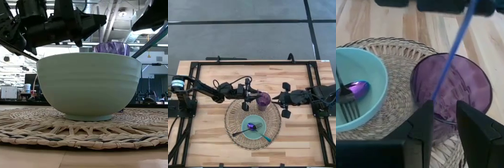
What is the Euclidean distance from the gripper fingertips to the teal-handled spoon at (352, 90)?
233 millimetres in a straight line.
